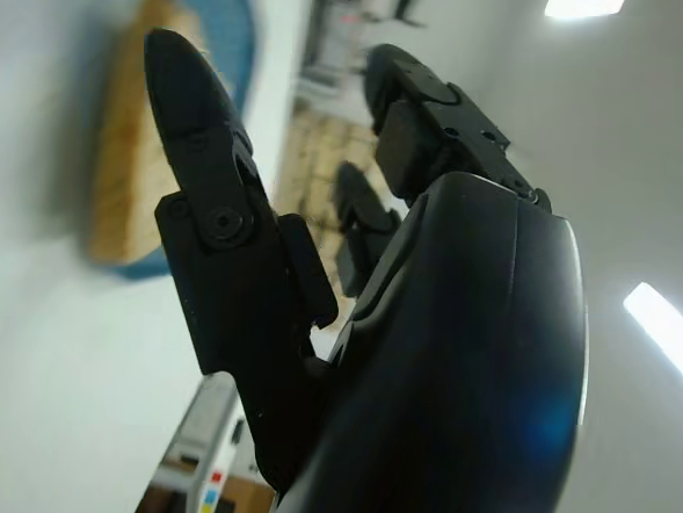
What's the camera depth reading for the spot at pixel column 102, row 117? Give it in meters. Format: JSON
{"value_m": 0.168}
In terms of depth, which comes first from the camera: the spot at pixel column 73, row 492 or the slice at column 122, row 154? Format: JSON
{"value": "slice at column 122, row 154"}
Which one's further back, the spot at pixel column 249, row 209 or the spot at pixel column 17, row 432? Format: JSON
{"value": "spot at pixel column 17, row 432"}
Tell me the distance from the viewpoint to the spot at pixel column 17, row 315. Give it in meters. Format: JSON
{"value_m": 0.153}
